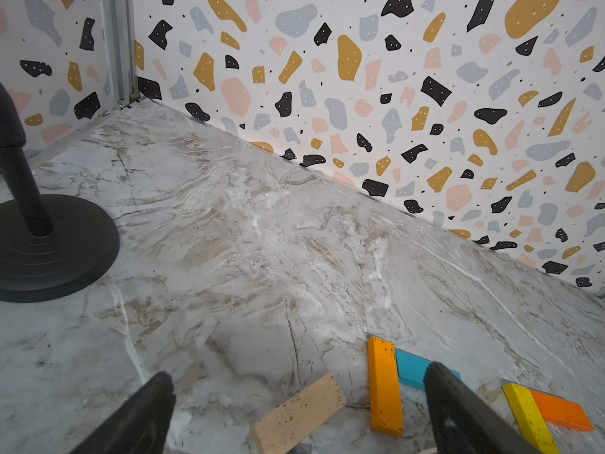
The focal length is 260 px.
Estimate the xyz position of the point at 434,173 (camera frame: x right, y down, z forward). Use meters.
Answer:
(0.269, -0.102, 0.550)

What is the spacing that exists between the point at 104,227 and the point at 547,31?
0.640 meters

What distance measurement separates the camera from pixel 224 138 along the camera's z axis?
486mm

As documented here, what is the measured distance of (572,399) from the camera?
390 mm

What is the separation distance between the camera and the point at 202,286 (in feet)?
0.909

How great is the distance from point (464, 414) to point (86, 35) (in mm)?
580

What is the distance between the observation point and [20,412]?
0.165m

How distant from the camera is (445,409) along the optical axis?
0.082 meters

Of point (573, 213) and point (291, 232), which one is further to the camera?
point (573, 213)

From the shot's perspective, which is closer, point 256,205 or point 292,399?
point 292,399

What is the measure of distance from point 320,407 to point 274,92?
0.465 meters

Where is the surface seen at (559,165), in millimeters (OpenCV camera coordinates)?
(483, -107, 519)

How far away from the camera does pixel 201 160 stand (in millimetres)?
416

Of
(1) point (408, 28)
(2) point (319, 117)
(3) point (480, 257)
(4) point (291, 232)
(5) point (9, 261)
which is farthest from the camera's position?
(3) point (480, 257)

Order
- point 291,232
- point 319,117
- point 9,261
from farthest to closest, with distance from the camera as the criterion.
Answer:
point 319,117 > point 291,232 > point 9,261

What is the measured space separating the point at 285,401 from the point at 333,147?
17.04 inches

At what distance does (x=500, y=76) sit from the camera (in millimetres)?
443

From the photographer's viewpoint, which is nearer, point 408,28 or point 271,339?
point 271,339

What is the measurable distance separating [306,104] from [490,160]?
1.215ft

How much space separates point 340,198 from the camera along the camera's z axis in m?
0.502

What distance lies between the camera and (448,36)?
41.7cm

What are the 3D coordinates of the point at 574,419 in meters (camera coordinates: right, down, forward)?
(0.350, 0.233, 0.345)

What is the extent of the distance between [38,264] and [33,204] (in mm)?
50
